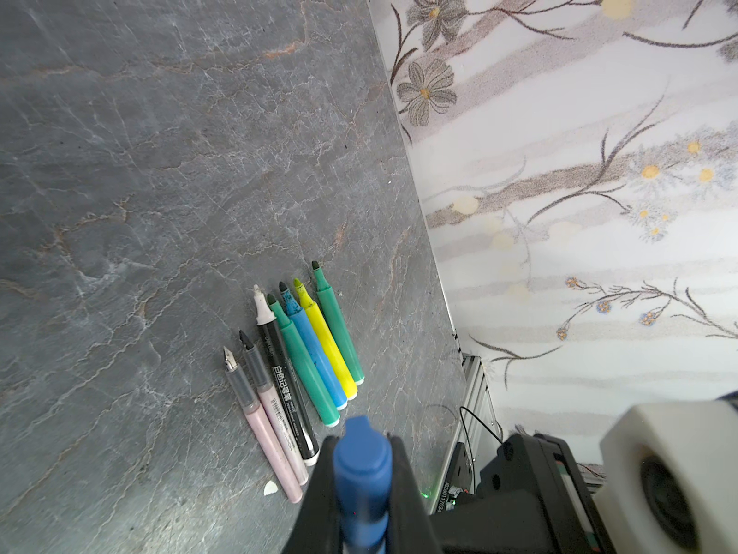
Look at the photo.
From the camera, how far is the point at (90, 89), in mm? ~163 mm.
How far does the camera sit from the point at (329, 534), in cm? ~6 cm.
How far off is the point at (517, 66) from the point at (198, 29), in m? ~0.46 m.
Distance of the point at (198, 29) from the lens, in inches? ~9 in.
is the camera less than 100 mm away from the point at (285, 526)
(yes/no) No.
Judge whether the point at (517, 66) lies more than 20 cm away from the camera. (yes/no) Yes.
